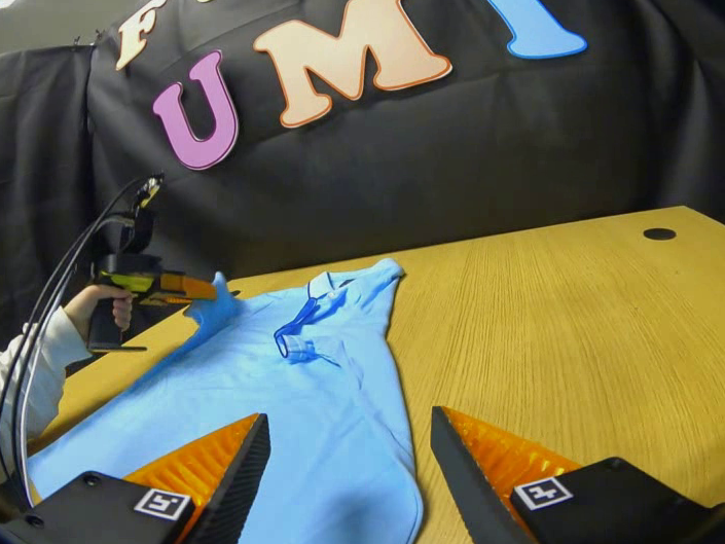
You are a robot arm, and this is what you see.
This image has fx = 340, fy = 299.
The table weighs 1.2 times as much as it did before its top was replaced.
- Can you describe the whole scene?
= A light blue collared shirt is spread out on a wood-grain table, with the orange and black jaws of a gripper in the foreground. At the left, a person's hand holds another gripper device with cables, and its orange tip is at the edge of the shirt. Behind the table hangs a black cloth with large colourful letters on it.
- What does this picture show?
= A light blue shirt lies on a wooden table while a hand at the left holds a gripper device at one of its edges.
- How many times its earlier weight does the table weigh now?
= The table now weighs 1.2 times its earlier weight.
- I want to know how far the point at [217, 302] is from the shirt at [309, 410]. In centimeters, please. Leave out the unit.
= 29.7
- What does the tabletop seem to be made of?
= Wood or wood-look laminate
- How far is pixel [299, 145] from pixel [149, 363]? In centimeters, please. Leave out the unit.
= 54.4
